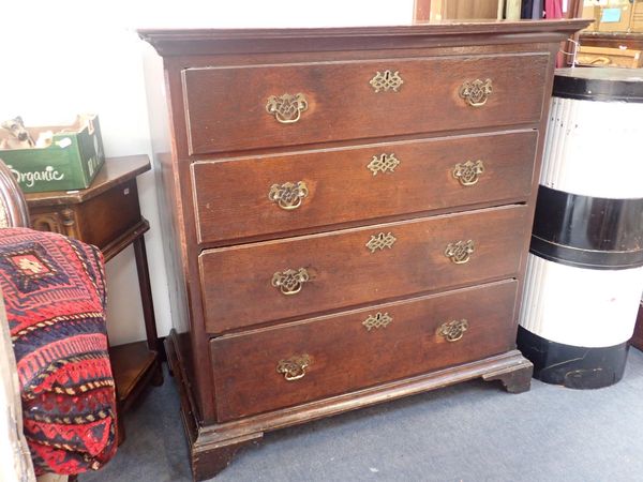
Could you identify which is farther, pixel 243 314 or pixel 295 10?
pixel 295 10

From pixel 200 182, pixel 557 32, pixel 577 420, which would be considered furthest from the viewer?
pixel 577 420

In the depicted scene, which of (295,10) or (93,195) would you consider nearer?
(93,195)

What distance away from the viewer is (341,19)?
1680 millimetres

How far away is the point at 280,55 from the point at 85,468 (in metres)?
0.79

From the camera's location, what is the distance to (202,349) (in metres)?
1.24

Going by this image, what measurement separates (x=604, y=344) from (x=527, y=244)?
0.42 m

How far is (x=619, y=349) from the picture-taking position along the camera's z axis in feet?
5.38

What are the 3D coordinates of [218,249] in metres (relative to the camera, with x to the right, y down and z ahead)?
(-0.22, 0.02, 1.17)

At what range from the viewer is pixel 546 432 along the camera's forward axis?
1.48 meters

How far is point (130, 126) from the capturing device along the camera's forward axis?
1.56 m

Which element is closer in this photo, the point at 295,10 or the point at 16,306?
the point at 16,306

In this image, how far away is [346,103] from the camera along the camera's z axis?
1.16m

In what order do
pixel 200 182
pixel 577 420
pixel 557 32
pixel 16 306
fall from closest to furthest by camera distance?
pixel 16 306, pixel 200 182, pixel 557 32, pixel 577 420

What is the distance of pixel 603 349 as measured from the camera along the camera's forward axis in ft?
5.31

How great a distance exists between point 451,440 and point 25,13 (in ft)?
5.16

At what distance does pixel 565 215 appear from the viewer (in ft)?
5.02

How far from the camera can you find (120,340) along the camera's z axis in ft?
5.76

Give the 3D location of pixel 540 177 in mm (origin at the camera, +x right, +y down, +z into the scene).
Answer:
(622, -181, 1546)

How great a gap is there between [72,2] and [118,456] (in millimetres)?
1193

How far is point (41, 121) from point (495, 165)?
47.5 inches

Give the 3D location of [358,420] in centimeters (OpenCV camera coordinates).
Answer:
(10, 51, 154)

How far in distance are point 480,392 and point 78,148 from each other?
4.25 ft
